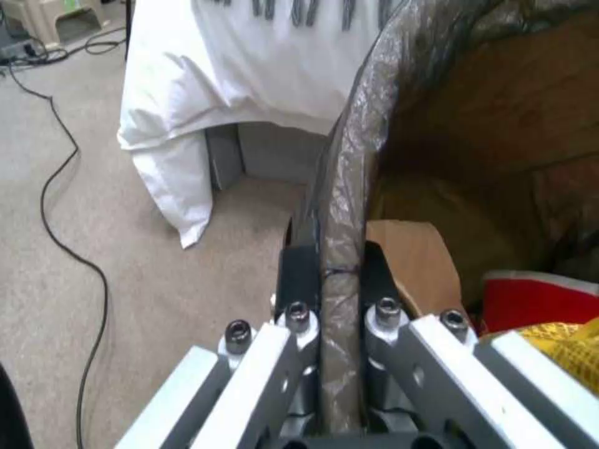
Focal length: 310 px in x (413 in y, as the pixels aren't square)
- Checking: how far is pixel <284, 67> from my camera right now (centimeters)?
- I'd say 56.7 centimeters.
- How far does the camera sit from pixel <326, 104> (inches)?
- Approximately 22.6 inches.
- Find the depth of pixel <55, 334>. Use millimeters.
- I'd estimate 628 millimeters.
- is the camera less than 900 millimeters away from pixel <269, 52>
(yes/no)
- Yes.
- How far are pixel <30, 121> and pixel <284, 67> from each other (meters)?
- Approximately 1.085 meters.
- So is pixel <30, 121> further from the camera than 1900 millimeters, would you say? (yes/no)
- No.
